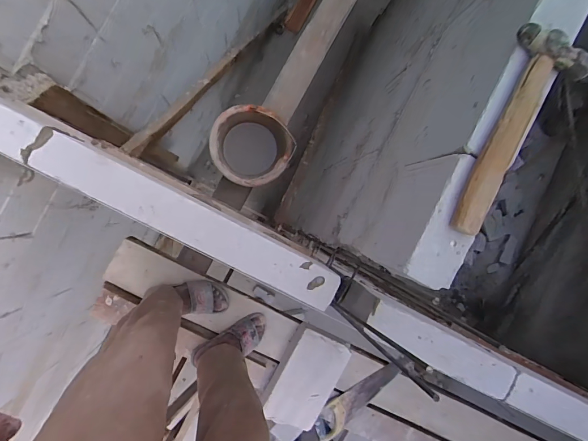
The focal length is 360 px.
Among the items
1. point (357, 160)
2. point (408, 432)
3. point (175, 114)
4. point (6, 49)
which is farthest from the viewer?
point (175, 114)

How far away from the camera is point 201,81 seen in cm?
193.3

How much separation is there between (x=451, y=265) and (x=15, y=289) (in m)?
1.443

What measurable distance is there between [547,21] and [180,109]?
156.9 centimetres

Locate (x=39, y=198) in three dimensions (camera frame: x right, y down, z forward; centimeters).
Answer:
(-80.2, -6.9, 113.5)

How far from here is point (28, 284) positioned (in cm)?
133.9

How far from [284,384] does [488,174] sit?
3.531ft

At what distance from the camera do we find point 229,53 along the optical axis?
2294mm

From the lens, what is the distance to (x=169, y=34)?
1.437m

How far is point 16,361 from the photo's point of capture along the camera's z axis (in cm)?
161.1

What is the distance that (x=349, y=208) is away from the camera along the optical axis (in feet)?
2.990

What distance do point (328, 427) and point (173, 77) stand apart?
1642 mm

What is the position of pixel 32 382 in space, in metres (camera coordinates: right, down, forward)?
(-1.361, 0.845, 1.876)

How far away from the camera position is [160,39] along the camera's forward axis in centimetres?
138.4

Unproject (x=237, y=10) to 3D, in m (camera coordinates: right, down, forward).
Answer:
(-0.337, -1.243, 2.135)

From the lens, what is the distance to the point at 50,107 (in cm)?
90.0

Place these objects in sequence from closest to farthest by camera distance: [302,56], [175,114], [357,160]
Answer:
[357,160], [302,56], [175,114]

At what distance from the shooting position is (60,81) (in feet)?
3.198

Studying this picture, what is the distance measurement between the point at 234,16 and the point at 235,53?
244 millimetres

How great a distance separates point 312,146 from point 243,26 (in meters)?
1.117

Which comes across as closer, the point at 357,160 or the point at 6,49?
the point at 6,49

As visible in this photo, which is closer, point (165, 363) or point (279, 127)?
point (165, 363)

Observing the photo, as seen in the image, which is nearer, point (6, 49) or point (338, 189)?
point (6, 49)
